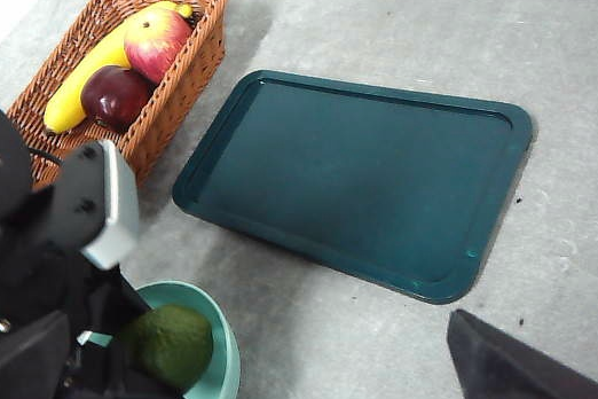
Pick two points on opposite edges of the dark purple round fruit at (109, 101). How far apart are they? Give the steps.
Real size ≈ 6.2 cm
Edges: (96, 123), (131, 70)
Size in pixels = sqrt((131 - 96)^2 + (123 - 70)^2) = 64 px
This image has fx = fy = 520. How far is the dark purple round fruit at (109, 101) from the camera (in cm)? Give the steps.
Depth = focal length * real size / size in pixels = 520 * 6.2 / 64 = 50.4 cm
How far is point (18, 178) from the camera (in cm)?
20.1
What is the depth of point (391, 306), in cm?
34.8
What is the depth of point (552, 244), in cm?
32.8
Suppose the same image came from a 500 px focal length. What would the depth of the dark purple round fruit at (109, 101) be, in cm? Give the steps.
Depth = focal length * real size / size in pixels = 500 * 6.2 / 64 = 48.4 cm
